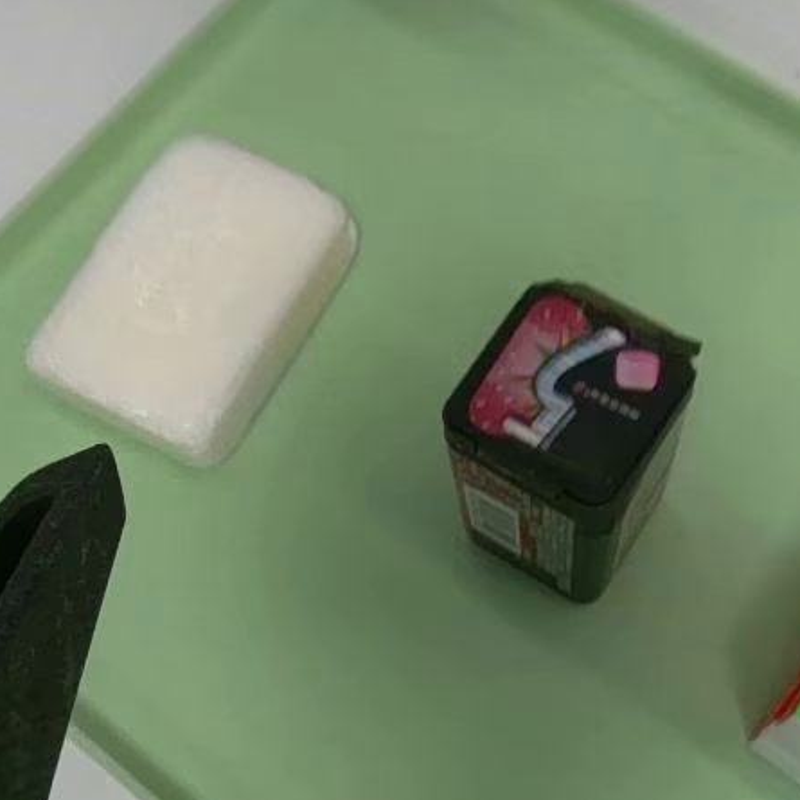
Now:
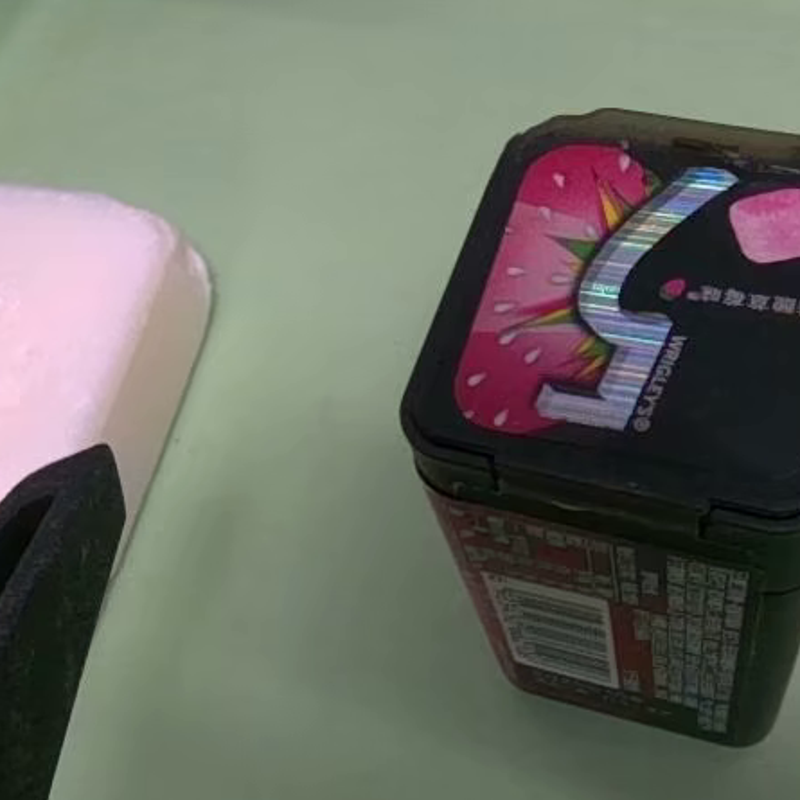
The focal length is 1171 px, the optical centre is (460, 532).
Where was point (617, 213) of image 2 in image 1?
[567, 340]
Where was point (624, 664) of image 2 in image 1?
[524, 544]
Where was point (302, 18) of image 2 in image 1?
[458, 62]
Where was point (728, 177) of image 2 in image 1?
[623, 338]
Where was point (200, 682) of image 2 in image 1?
[295, 487]
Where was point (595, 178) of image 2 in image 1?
[564, 319]
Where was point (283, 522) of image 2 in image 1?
[364, 406]
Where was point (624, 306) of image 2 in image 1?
[555, 388]
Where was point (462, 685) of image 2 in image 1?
[442, 529]
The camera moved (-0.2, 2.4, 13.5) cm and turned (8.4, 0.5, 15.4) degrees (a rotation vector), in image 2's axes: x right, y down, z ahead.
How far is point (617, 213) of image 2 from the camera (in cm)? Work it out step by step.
Match in image 1: (567, 340)
Lens distortion: small
Without the rotation = (567, 340) rotated by (-8.4, -0.5, -15.4) degrees = (524, 492)
Disparity in y = 492 - 213 = 279 px
Pixels from centre = 492 - 532 = -40 px
Depth = (focal length × move down - pixels from centre × move ahead) / disparity = (1171 × 2.4 - (-40) × 13.5) / 279 = (2810.4 - (-540)) / 279 = 3350.4 / 279 = 12.0 cm
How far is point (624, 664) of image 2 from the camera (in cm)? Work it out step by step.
Match in image 1: (524, 544)
Lens distortion: small
Without the rotation = (524, 544) rotated by (-8.4, -0.5, -15.4) degrees = (539, 699)
Disparity in x = 539 - 624 = -85 px
Pixels from centre = 539 - 460 = 79 px
Depth = (focal length × move right - pixels from centre × move ahead) / disparity = (1171 × (-0.2) - 79 × 13.5) / (-85) = (-234.2 - 1066.5) / (-85) = -1300.7 / (-85) = 15.3 cm
